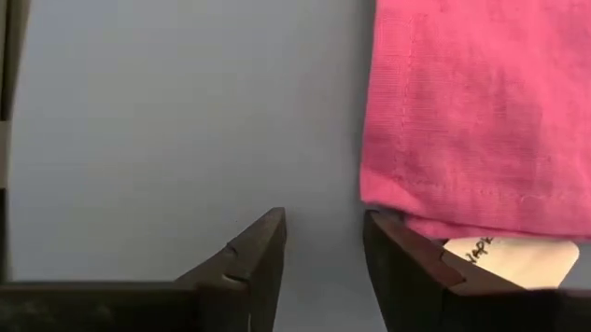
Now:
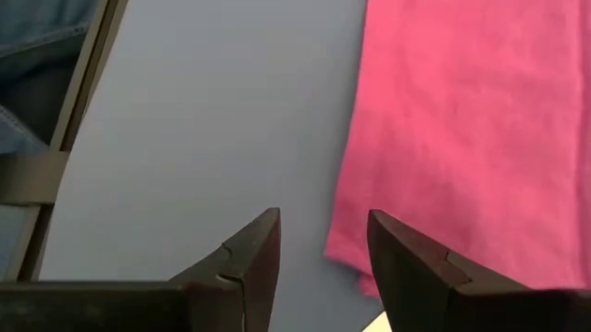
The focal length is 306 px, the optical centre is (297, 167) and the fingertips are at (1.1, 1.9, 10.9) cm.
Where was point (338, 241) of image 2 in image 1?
[374, 181]
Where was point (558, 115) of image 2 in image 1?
out of view
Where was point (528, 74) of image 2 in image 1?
out of view
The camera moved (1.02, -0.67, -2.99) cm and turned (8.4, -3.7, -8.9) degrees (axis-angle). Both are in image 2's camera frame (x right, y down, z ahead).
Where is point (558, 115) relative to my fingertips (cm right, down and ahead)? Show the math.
Same point in image 1: out of view, so can't triangulate
Depth by eye ≈ 14.6 cm
Right of the camera ≈ 12.7 cm
Down from the camera ≈ -2.5 cm
From the fingertips = (right, down, depth) - fingertips = (12.7, -2.5, 14.6) - (1.1, 1.9, 10.9) = (11.6, -4.4, 3.7) cm
Is that point where the fingertips would close? no
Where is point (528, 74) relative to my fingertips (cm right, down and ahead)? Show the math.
Same point in image 1: out of view, so can't triangulate
Depth by eye ≈ 15.2 cm
Right of the camera ≈ 11.7 cm
Down from the camera ≈ -4.7 cm
From the fingertips = (right, down, depth) - fingertips = (11.7, -4.7, 15.2) - (1.1, 1.9, 10.9) = (10.6, -6.6, 4.3) cm
Is that point where the fingertips would close? no
